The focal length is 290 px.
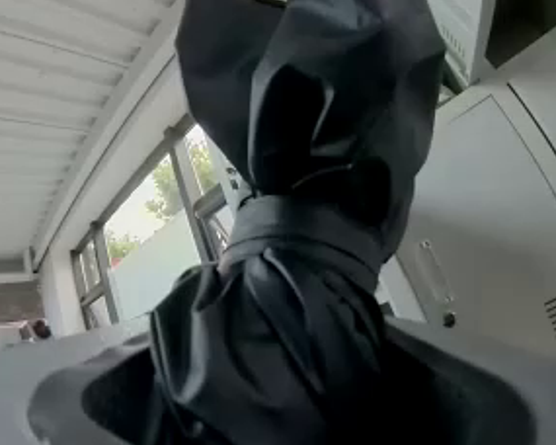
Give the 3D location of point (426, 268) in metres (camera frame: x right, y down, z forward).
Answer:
(0.244, 0.080, 0.466)

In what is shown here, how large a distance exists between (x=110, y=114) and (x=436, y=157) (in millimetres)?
2092

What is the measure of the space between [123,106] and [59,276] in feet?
8.428

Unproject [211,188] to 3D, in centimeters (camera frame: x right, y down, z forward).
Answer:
(-45.7, -23.0, 199.1)

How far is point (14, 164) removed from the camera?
1.971 metres

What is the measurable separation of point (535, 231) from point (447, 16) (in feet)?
1.107

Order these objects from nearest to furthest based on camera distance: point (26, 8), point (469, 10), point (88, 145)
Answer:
1. point (469, 10)
2. point (26, 8)
3. point (88, 145)

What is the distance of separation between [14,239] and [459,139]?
4454mm

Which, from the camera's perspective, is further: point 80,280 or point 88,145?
point 80,280

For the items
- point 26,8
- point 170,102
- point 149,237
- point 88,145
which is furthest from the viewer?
point 149,237

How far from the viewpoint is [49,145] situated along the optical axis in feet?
6.492

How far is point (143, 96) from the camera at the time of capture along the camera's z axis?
172.6cm

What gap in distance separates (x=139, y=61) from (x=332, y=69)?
6.536 ft

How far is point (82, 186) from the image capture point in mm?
2376

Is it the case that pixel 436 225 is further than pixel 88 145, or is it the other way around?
pixel 88 145

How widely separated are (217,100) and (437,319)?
50.4 cm

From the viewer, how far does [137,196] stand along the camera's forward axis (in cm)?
245.4

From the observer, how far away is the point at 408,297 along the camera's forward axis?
484 mm

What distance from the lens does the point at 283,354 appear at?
0.242 feet

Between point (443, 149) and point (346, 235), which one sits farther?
point (443, 149)

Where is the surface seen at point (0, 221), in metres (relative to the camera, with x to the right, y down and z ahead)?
(-3.076, 0.106, 2.568)

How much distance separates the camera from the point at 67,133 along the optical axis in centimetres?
195.6

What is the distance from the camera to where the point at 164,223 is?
2253mm
